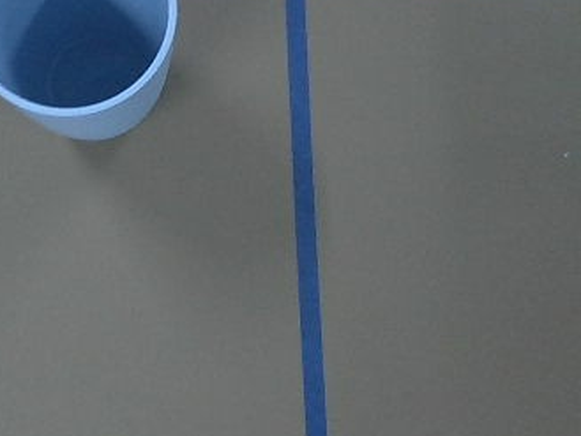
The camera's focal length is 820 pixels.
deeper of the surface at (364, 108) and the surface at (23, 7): the surface at (364, 108)
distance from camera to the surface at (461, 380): 409 millimetres
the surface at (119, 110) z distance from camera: 307 millimetres
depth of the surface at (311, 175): 408 millimetres
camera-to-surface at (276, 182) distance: 405 millimetres
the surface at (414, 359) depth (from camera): 406 millimetres
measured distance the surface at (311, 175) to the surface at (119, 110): 127 millimetres
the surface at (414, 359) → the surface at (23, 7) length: 243 millimetres
